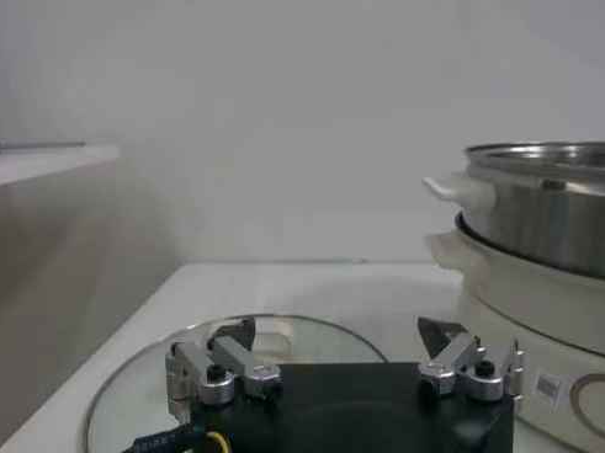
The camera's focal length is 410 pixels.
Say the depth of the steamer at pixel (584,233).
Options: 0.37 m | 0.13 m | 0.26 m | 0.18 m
0.26 m

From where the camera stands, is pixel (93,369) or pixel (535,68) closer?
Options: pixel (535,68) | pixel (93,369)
pixel (93,369)

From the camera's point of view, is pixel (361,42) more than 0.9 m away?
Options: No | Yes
No

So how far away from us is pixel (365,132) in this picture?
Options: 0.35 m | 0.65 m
0.65 m

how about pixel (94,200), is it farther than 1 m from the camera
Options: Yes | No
No

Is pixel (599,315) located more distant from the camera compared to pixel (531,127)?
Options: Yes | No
No

